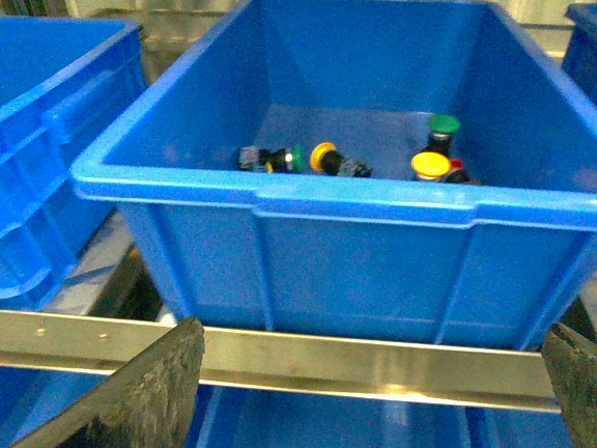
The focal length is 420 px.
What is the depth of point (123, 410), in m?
0.068
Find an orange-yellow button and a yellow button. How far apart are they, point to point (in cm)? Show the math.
Orange-yellow button: at (321, 151), depth ≈ 53.7 cm
Yellow button: at (430, 166), depth ≈ 48.9 cm
Gap in the image plane ≈ 13.2 cm
Depth gap = 53.7 - 48.9 = 4.8 cm
Distance = sqrt(gap in the image plane^2 + depth gap^2) = sqrt(13.2^2 + 4.8^2) = 14.0 cm
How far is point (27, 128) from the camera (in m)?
0.332
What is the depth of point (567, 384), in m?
0.091
